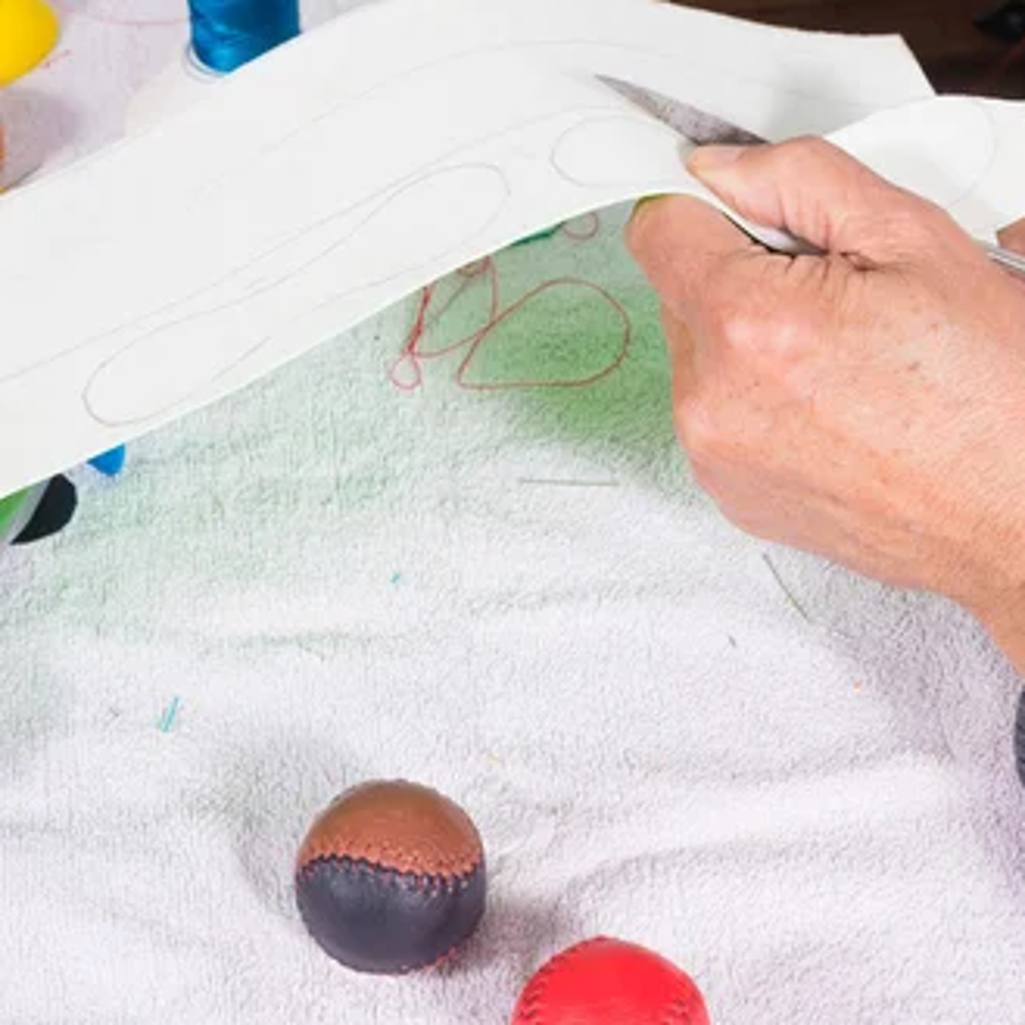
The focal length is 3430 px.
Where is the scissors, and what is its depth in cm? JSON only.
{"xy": [1004, 257], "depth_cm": 87.8}
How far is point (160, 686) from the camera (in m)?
0.836
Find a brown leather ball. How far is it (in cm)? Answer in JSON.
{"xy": [390, 877], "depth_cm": 75.9}
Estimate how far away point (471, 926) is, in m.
0.778
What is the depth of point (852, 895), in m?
0.790
